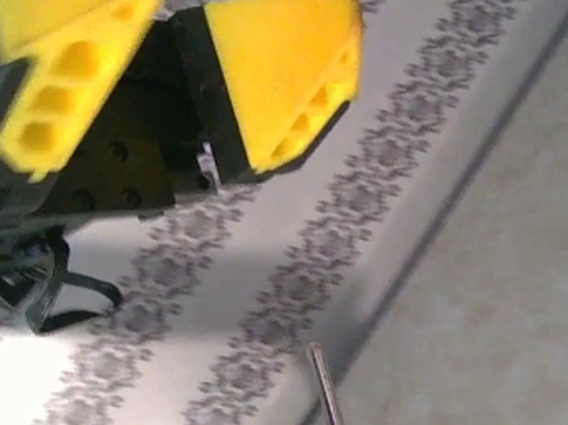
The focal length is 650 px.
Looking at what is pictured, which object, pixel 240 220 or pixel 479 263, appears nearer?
pixel 479 263

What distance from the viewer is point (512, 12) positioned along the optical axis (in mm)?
736

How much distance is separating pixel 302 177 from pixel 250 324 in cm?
17.1

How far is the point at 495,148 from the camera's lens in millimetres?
662

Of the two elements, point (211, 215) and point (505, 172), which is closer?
point (505, 172)

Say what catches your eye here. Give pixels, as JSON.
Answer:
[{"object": "thin silvery-dark metal key", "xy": [335, 412]}]

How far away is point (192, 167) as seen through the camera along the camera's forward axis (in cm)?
24.2

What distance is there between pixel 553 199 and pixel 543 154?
0.241 feet

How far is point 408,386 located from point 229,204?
10.97 inches

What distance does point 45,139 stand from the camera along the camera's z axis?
15.9 cm

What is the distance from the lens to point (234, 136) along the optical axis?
22.3 cm

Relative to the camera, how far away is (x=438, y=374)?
51.0cm

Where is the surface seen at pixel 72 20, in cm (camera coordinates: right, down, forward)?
(-4.0, -3.6, 13.4)

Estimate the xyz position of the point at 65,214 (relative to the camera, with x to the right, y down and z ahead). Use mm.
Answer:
(-60, 1, 189)

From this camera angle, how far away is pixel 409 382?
1.774ft

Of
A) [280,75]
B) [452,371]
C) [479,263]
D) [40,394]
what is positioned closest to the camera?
[280,75]

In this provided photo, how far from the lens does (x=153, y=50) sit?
22.9 centimetres

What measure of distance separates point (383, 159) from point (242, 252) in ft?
0.610
